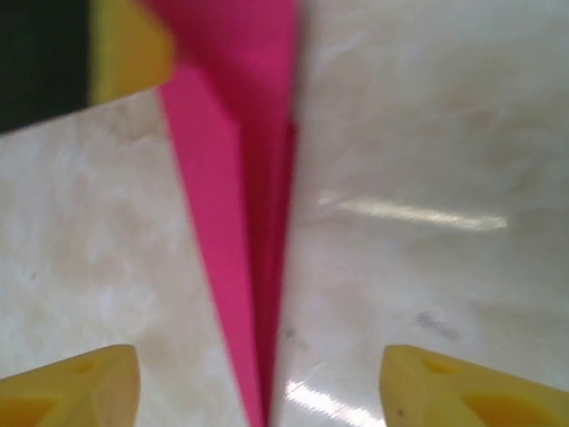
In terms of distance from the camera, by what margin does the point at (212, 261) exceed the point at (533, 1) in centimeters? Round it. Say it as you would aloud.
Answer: Four centimetres.
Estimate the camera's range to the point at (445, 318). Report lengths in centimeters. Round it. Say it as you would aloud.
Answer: Fifteen centimetres.
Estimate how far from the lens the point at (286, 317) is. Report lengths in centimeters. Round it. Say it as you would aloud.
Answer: Seventeen centimetres.
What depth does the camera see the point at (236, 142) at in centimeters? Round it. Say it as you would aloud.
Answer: Sixteen centimetres.
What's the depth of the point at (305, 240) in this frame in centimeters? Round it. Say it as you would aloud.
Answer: Seventeen centimetres.
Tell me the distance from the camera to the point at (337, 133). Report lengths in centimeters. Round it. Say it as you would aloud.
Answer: Seventeen centimetres.
